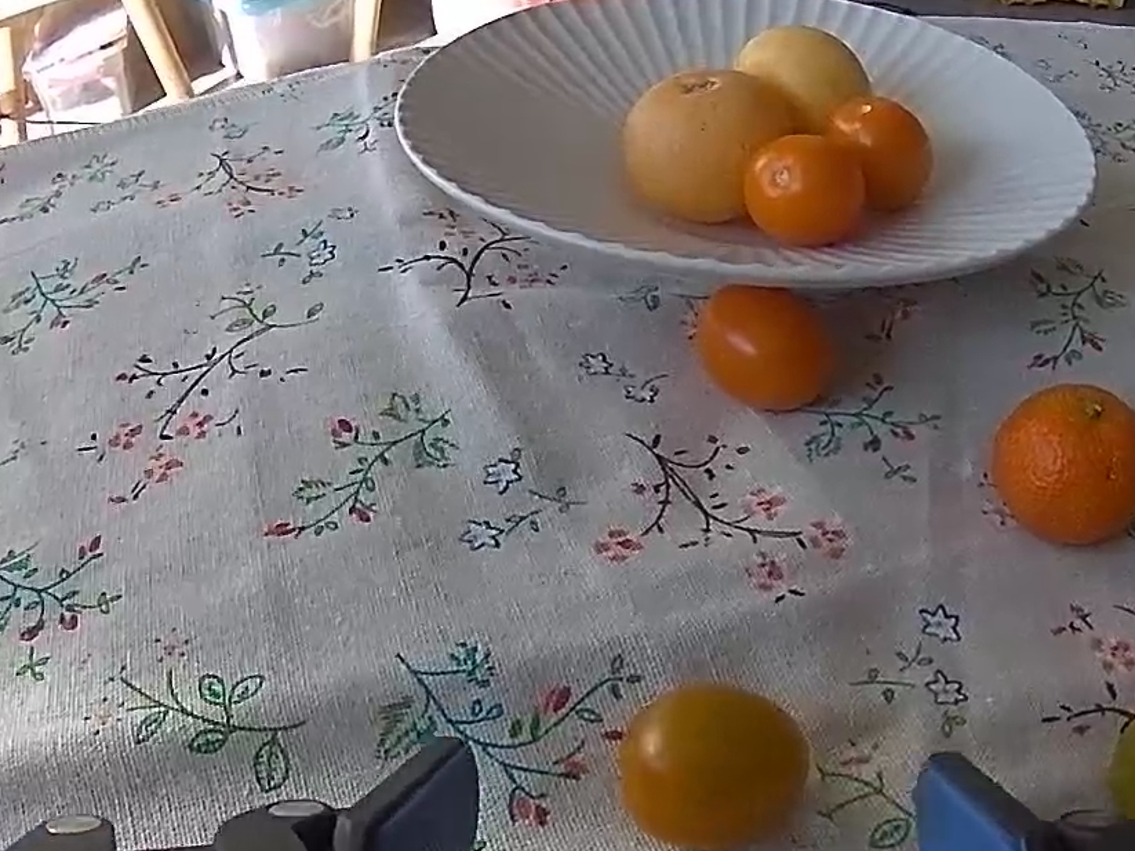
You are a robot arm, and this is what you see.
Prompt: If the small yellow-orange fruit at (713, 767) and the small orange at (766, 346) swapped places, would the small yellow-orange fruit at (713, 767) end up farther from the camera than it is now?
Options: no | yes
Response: yes

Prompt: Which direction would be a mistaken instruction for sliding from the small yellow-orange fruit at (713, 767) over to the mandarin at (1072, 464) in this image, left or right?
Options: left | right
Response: left

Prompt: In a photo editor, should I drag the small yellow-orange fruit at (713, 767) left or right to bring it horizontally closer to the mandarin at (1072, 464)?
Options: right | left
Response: right

